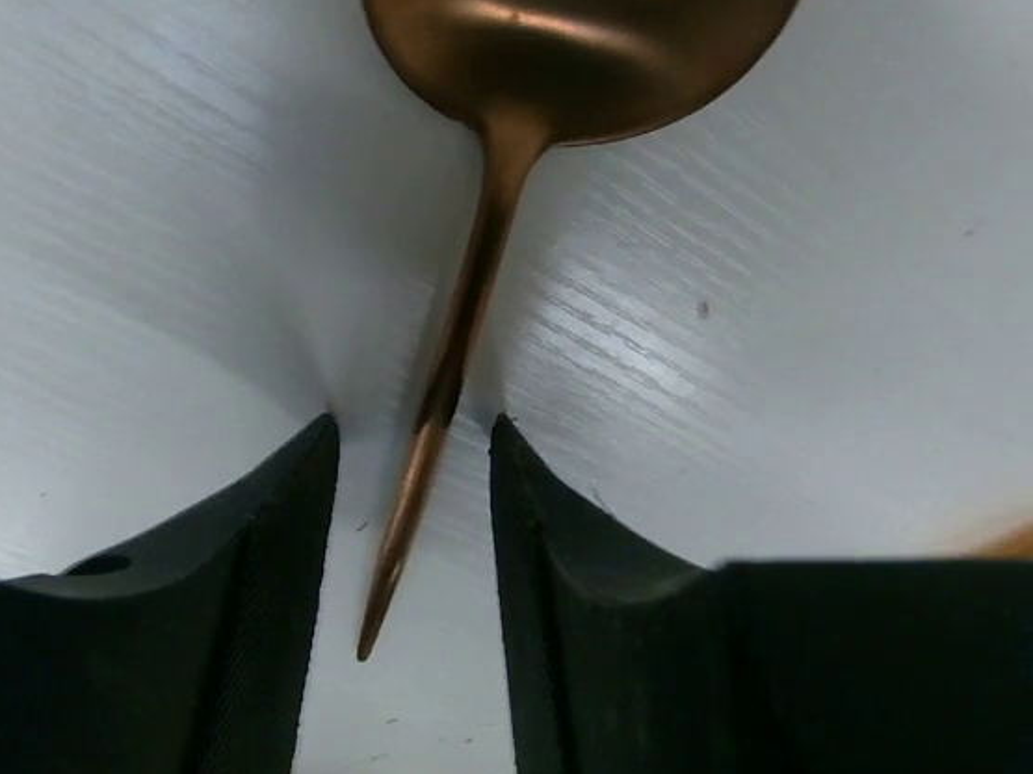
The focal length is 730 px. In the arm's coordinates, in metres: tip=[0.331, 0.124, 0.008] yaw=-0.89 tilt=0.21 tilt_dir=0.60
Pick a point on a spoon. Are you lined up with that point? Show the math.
Spoon: pixel (547, 17)
Spot straight below the gripper: (408, 425)
Gap right in the image ≈ 0.019 m
Gap up in the image ≈ 0.081 m
Image right, in the arm's axes = (cos(yaw), sin(yaw)) = (cos(-0.89), sin(-0.89)) = (0.629, -0.777)
Image up, in the arm's axes = (-sin(yaw), cos(yaw)) = (0.777, 0.629)
Move = gap right × image right + gap up × image up = 0.019 × (0.629, -0.777) + 0.081 × (0.777, 0.629) = (0.075, 0.036) m
New position = tip + move = (0.331, 0.124) + (0.075, 0.036) = (0.406, 0.160) m
Length of the move = √(0.075² + 0.036²) = 0.083 m
Lined up (within 0.02 m)? 0.083 ≥ 0.02, so no
